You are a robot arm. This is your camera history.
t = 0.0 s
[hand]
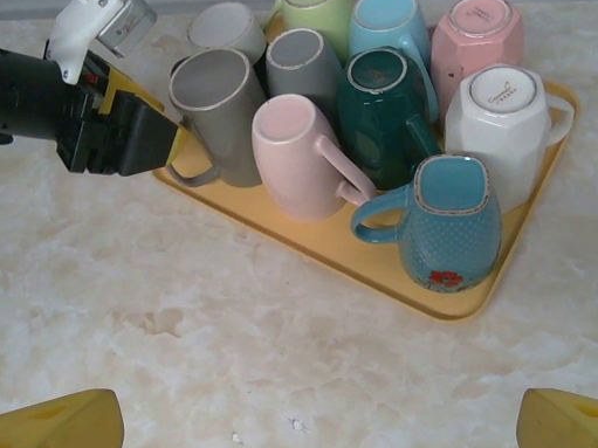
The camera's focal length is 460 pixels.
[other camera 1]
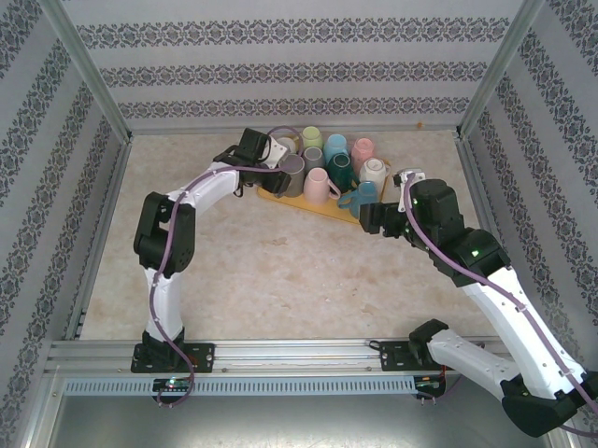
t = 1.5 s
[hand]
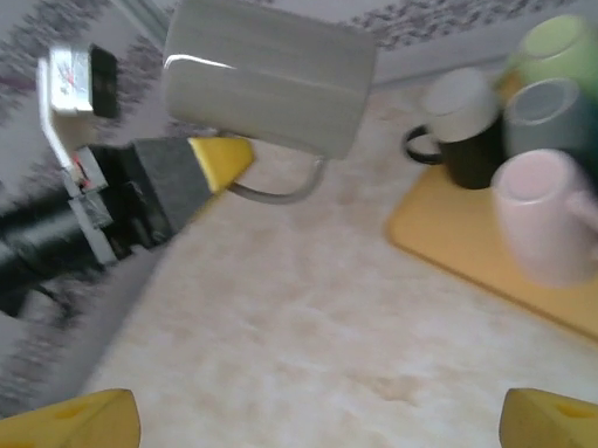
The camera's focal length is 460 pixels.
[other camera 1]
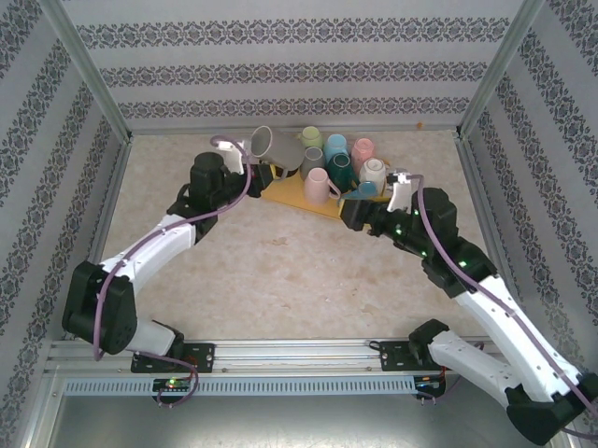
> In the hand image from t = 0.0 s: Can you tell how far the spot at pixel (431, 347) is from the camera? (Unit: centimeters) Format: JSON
{"value_cm": 36.2}
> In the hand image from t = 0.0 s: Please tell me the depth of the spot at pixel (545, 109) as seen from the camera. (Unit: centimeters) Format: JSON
{"value_cm": 31.8}
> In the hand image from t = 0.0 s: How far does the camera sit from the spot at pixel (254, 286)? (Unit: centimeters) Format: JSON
{"value_cm": 42.7}
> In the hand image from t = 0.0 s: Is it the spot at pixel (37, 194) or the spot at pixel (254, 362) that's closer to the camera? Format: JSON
{"value": "spot at pixel (254, 362)"}
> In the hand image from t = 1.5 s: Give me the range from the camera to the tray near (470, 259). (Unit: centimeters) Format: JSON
{"value_cm": 44.6}
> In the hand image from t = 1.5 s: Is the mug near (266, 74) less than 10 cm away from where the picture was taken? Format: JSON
{"value": false}
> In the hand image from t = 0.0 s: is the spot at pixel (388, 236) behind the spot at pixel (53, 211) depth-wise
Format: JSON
{"value": false}
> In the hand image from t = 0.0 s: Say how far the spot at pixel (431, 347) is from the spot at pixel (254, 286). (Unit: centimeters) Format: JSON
{"value_cm": 16.6}
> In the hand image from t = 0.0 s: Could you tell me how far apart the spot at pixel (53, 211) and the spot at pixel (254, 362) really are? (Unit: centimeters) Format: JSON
{"value_cm": 31.0}
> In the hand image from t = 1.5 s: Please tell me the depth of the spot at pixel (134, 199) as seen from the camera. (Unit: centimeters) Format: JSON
{"value_cm": 27.7}
